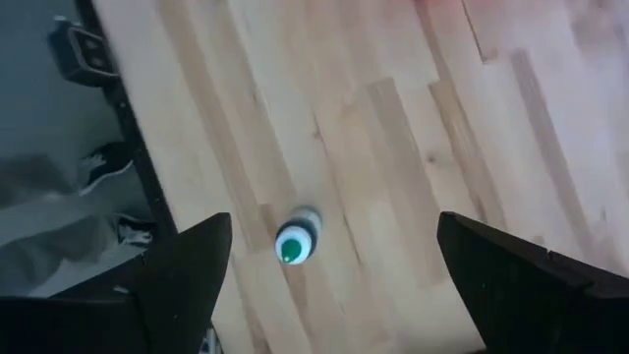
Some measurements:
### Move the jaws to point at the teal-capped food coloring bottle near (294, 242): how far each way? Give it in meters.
left by 0.024m, then down by 0.076m

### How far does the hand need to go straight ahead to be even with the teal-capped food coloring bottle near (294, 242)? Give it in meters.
0.114m

